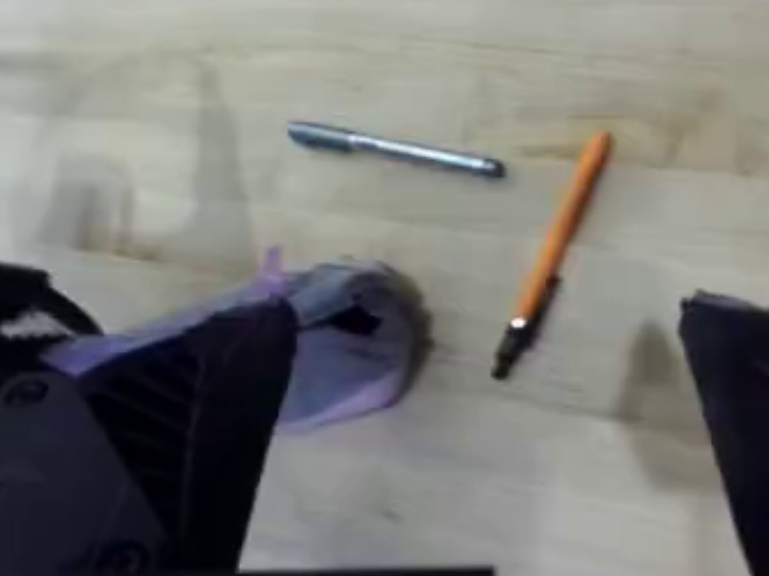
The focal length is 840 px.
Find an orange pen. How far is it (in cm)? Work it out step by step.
Location: (542, 284)
Edge pixels: (500, 379), (607, 132)
Size in the image = sqrt((607 - 500)^2 + (379 - 132)^2) = 269 px
Real size ≈ 14.6 cm
Distance from the camera = focal length * real size / size in the image = 840 * 14.6 / 269 = 45.6 cm
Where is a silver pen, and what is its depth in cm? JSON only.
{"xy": [316, 134], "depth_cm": 51.6}
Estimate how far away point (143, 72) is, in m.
0.58
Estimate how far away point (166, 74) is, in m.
0.58
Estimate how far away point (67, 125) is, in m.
0.60
